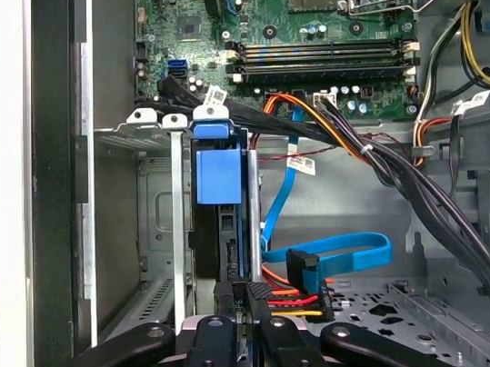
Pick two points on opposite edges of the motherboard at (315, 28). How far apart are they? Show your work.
Physical size ≈ 24.7 cm
Endpoints: (135, 28), (415, 28)
Size in pixels = 415 - 135 = 280 px
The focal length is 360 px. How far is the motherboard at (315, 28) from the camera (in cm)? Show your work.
Depth = focal length · physical size / size in pixels = 360 · 24.7 / 280 = 31.8 cm
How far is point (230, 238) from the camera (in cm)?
18.1
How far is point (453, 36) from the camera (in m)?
0.312
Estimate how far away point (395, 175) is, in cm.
24.9
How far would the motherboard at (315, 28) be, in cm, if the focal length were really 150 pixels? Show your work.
Depth = focal length · physical size / size in pixels = 150 · 24.7 / 280 = 13.2 cm
